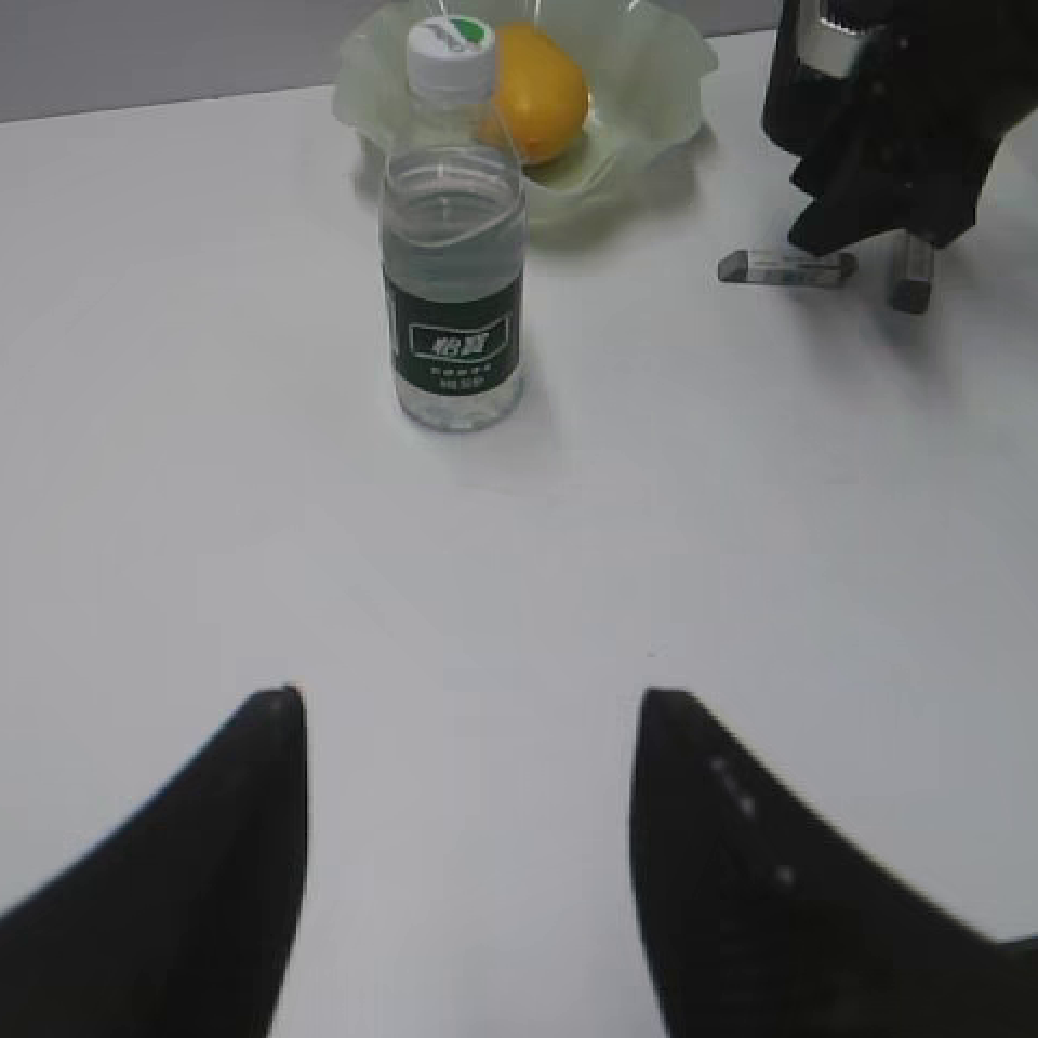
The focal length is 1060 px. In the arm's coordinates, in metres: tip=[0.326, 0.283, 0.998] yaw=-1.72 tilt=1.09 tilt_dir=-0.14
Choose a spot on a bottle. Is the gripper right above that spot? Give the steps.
Bottle: pixel (455, 189)
Spot straight below the gripper: below the image
Gap right in the image: about -0.003 m
Gap up in the image: about 0.293 m
Image right, in the arm's axes = (cos(yaw), sin(yaw)) = (cos(-1.72), sin(-1.72)) = (-0.149, -0.989)
Image up, in the arm's axes = (-sin(yaw), cos(yaw)) = (0.989, -0.149)
Move = gap right * image right + gap up * image up = -0.003 * (-0.149, -0.989) + 0.293 * (0.989, -0.149) = (0.290, -0.041) m
Target = tip + move = (0.326, 0.283) + (0.290, -0.041) = (0.616, 0.242) m
Length of the move = sqrt(0.290^2 + (-0.041)^2) = 0.293 m
Lined up (within 0.02 m)? 0.293 >= 0.02, so no
